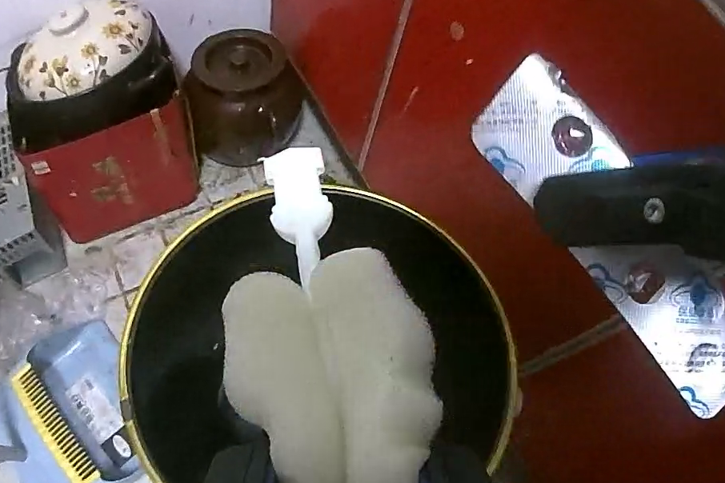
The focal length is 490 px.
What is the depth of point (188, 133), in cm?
72.4
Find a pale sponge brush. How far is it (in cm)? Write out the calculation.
Location: (331, 374)
Opposite edges: (271, 444), (440, 407)
Span in the image = sqrt((440 - 271)^2 + (444 - 407)^2) = 173 px
Actual span ≈ 3.5 cm
Distance = focal length * actual span / span in the image = 490 * 3.5 / 173 = 9.9 cm
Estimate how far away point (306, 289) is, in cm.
11.2
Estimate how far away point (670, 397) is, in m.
0.35
